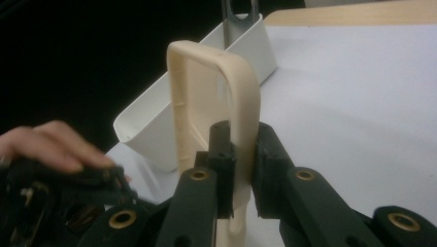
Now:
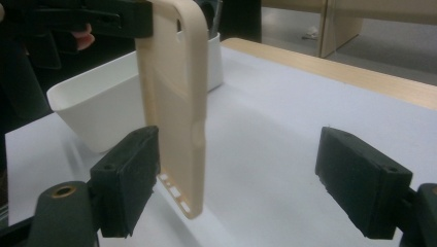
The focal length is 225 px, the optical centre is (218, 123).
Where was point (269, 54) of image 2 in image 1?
[322, 17]
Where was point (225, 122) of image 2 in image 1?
[291, 113]
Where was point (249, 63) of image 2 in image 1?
[302, 35]
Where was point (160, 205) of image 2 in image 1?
hidden
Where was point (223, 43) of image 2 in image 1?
[266, 22]
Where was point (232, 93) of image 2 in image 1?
[290, 76]
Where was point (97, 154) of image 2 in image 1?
[169, 173]
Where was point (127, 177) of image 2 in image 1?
on the gripper
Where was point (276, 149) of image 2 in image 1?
[365, 135]
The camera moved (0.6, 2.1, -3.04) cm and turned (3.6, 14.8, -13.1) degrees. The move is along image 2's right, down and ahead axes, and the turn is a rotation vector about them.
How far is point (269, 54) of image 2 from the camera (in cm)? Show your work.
In image 1: (322, 17)
Lens distortion: small
Without the rotation = (322, 17) rotated by (-3.6, -14.8, 13.1) degrees = (273, 59)
Disparity in y = 59 - 54 = 5 px, too small to triangulate
Depth ~ 54.8 cm
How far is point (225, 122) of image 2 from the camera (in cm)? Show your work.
In image 1: (291, 113)
Lens distortion: small
Without the rotation = (291, 113) rotated by (-3.6, -14.8, 13.1) degrees = (230, 137)
Disparity in y = 137 - 122 = 15 px
Pixels from centre = 137 - 123 = 14 px
Depth = (focal length * move down - pixels from centre * move ahead) / disparity = (225 * 2.1 - 14 * (-3.04)) / 15 = (472.5 - (-42.56)) / 15 = 515.06 / 15 = 34.3 cm
